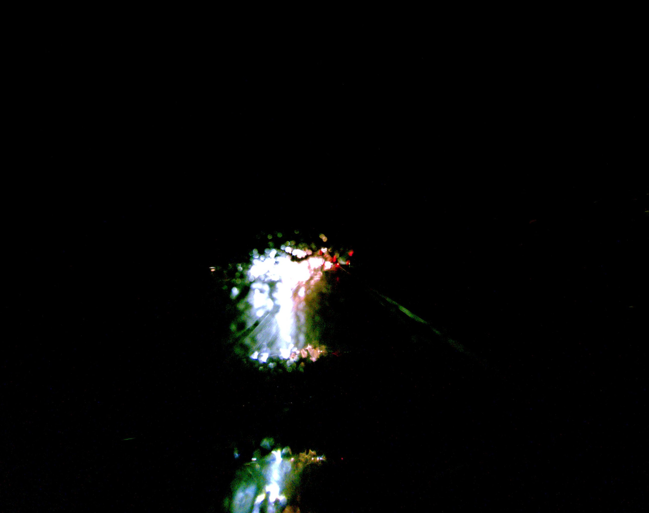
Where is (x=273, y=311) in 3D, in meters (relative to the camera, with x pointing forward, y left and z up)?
(6.86, 1.58, -1.57)

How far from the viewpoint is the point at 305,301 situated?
821 centimetres

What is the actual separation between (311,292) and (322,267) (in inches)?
489

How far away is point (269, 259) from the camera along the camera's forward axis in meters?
15.8

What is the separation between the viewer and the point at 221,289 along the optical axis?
36.8 feet

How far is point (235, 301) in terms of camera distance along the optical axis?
8.27 metres

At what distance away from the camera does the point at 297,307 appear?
24.4ft

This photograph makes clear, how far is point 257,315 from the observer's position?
6.54m

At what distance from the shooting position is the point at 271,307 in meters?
7.04

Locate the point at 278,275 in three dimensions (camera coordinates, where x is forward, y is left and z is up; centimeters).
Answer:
(1583, 328, -130)

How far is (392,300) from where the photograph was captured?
8.06m

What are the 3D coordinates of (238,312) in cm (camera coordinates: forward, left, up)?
(681, 253, -159)

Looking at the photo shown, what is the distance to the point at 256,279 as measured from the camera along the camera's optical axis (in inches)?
613

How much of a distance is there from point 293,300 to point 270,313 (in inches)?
76.2
